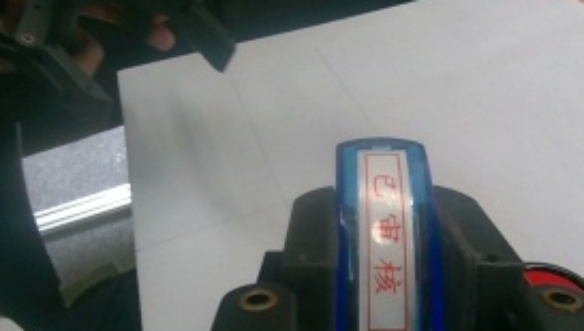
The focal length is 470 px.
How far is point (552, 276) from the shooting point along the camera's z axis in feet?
0.80

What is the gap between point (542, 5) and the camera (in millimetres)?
497

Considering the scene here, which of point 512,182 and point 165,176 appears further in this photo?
point 165,176

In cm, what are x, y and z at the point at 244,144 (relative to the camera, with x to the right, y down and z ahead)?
(-3.8, -1.7, 39.4)

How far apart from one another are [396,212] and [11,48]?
0.23 m

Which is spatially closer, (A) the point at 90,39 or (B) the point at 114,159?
(A) the point at 90,39

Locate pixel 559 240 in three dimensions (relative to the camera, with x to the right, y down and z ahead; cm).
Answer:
(17.0, 4.7, 27.6)

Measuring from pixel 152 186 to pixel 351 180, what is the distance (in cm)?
30.4

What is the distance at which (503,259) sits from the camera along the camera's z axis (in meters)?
0.07

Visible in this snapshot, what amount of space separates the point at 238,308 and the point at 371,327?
27mm

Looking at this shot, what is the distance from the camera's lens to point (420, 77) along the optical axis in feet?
1.41

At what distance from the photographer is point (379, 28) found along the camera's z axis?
50.5 cm

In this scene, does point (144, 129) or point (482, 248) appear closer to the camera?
point (482, 248)

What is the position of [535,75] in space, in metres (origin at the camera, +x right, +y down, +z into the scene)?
(0.221, -0.081, 0.406)

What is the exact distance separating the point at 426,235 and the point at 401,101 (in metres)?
0.34

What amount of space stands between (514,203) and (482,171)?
0.120 ft

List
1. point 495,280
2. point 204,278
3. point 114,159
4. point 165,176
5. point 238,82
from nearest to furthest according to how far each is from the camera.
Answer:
point 495,280 → point 204,278 → point 165,176 → point 238,82 → point 114,159

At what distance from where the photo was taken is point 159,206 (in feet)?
1.16

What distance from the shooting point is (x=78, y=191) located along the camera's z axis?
148.1cm

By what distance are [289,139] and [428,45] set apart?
0.19 m

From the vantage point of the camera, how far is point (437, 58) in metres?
0.45

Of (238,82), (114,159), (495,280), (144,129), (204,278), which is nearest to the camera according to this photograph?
(495,280)

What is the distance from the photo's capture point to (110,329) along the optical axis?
0.38 metres
